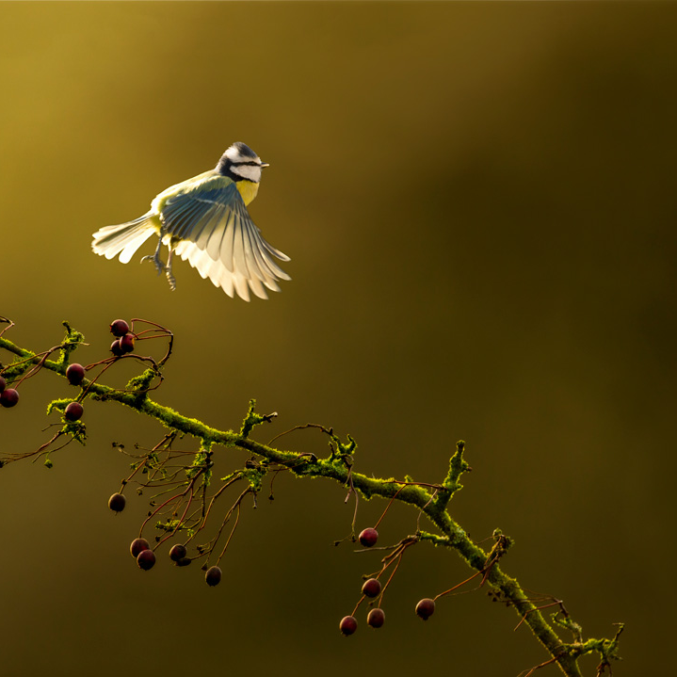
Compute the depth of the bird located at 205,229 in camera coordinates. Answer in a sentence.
In this image, the depth of the bird located at 205,229 is roughly 20.7 inches.
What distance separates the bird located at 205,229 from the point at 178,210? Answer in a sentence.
The point at 178,210 lies at a distance from the bird located at 205,229 of about 0.7 inches.
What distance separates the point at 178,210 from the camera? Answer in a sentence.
The camera sees the point at 178,210 at a depth of 20.6 inches.
